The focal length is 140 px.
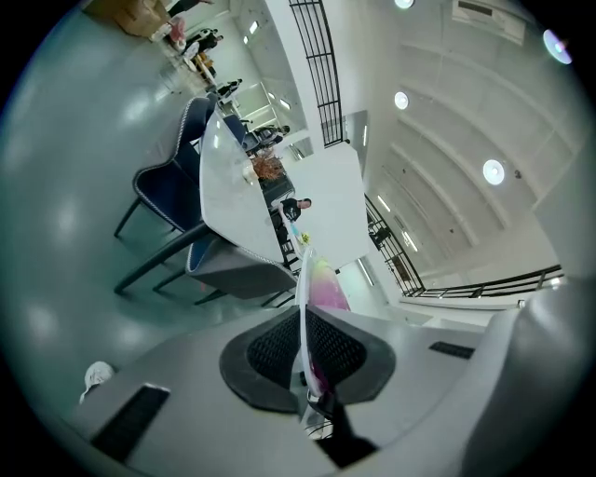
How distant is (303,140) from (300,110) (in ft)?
3.986

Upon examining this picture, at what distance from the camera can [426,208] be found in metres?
4.606

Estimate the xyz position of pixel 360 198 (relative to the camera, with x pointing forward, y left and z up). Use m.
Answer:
(3.737, -1.710, 1.094)

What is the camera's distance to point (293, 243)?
160.5 cm

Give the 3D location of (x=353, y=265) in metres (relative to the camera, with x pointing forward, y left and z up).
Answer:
(5.161, -2.032, -1.093)

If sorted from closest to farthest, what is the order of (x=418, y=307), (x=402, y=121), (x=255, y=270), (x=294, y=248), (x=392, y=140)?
(x=255, y=270) → (x=294, y=248) → (x=418, y=307) → (x=402, y=121) → (x=392, y=140)

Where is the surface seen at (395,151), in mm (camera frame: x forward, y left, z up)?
(4935, -4166, 3789)

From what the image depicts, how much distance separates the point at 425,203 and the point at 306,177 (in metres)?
4.934

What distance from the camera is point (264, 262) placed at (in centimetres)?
45.7

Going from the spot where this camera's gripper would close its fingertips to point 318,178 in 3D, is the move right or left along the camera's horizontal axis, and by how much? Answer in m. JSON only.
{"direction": "right", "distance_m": 0.541}

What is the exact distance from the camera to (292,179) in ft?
14.170

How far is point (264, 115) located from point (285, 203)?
5872mm

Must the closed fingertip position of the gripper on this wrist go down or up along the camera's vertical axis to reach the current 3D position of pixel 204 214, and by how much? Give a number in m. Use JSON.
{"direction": "up", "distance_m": 0.116}

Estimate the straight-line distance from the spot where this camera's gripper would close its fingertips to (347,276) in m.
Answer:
5.458

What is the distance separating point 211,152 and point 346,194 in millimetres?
3849

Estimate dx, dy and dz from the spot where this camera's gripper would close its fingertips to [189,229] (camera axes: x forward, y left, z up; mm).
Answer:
(277, 365, 79)

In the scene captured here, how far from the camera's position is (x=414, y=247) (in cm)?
581.4

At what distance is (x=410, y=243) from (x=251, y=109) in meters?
9.752

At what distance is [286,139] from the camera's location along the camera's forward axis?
4.057m

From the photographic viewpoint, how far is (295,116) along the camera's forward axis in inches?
159.66

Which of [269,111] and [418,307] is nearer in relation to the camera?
[418,307]

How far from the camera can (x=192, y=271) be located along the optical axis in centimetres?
49.3

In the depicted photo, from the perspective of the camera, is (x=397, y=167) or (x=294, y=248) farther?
(x=397, y=167)

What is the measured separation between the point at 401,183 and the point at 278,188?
18.347ft

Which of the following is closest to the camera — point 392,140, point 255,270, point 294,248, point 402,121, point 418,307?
point 255,270

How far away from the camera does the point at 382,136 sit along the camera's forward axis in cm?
473.5

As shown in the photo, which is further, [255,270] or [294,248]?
[294,248]
